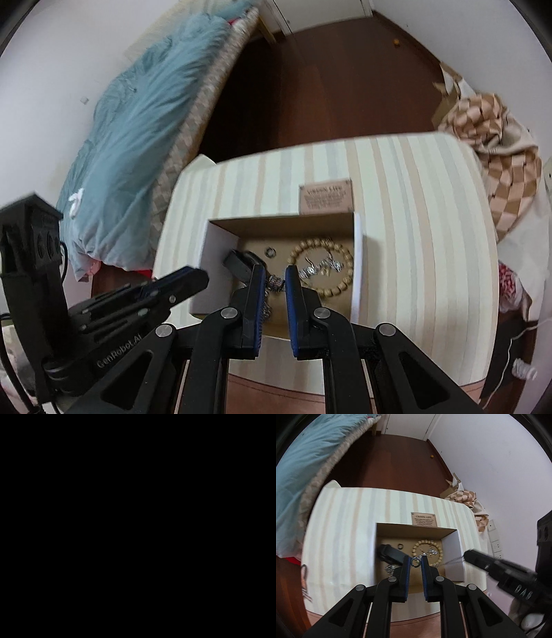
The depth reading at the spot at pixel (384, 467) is 93.8 centimetres.
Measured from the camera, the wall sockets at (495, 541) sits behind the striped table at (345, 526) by 44.1 centimetres.
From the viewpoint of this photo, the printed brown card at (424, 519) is 29.5 centimetres away.
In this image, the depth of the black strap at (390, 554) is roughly 18.1 centimetres.
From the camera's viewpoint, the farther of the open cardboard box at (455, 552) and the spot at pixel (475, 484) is the spot at pixel (475, 484).
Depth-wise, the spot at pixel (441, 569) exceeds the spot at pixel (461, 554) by 4.4 centimetres.
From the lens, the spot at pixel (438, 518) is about 31.3 centimetres away.
